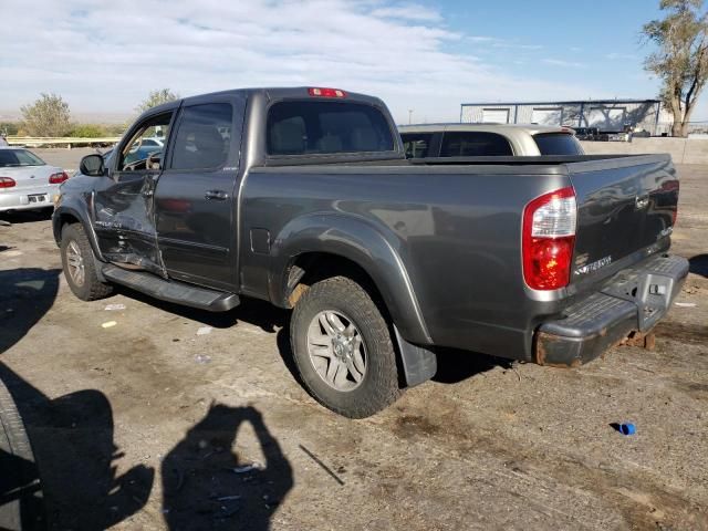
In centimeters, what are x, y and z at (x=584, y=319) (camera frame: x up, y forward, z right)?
(-26, 283, 114)

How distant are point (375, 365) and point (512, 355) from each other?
851 mm

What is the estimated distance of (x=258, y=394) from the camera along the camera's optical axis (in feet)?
12.9

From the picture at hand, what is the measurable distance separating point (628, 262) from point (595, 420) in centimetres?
100

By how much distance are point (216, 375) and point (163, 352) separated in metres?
0.73

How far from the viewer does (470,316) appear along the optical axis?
9.42 ft

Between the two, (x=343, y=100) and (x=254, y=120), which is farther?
(x=343, y=100)

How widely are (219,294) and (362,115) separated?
6.33 ft

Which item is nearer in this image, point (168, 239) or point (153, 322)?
point (168, 239)

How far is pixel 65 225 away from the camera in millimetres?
6148

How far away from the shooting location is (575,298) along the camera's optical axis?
2.80 m

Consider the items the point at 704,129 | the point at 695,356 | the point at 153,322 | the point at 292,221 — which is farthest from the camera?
the point at 704,129

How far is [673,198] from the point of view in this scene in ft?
12.8

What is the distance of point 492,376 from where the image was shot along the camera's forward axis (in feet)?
13.7

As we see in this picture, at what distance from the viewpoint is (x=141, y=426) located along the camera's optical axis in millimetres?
3527

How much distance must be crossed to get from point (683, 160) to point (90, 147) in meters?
37.6

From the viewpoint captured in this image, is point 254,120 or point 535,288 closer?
point 535,288

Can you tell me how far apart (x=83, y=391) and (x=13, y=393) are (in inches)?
18.4

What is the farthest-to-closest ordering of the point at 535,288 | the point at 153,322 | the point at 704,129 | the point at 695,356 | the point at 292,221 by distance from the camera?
1. the point at 704,129
2. the point at 153,322
3. the point at 695,356
4. the point at 292,221
5. the point at 535,288

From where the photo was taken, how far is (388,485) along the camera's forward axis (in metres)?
2.95

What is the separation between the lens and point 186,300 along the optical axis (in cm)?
439

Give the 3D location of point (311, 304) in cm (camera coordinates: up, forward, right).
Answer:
(-25, 368, -27)

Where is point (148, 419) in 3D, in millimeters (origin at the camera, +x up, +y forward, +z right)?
(-969, 3607, -1288)
